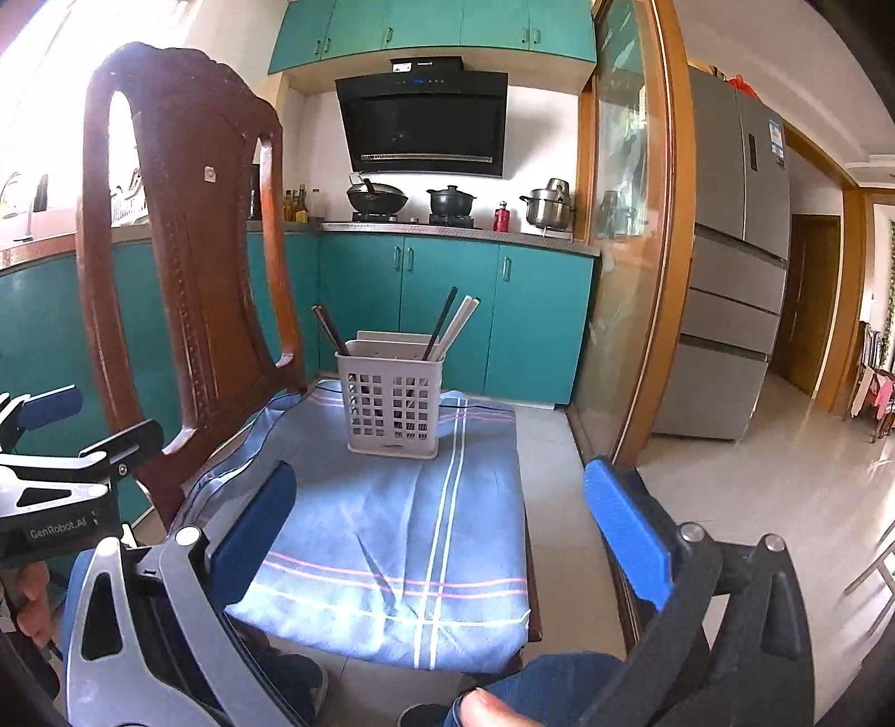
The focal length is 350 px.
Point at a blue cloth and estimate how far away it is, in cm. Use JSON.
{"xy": [392, 561], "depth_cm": 30.4}
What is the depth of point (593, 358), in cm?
135.2
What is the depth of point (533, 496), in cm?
105.1
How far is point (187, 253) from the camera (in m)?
0.318
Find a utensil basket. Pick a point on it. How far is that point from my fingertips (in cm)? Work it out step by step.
Where the fingertips would meet: at (444, 458), depth ≈ 12.9 cm
Utensil basket: at (390, 390), depth ≈ 45.4 cm
Ahead = object depth − fingertip depth = 45.4 − 12.9 = 32.5 cm
Right of the fingertips ≈ -7.0 cm
Down from the fingertips ≈ -0.2 cm
Total distance = √(ahead² + right² + down²) = √(32.5² + (-7.0)² + (-0.2)²) = 33.2 cm
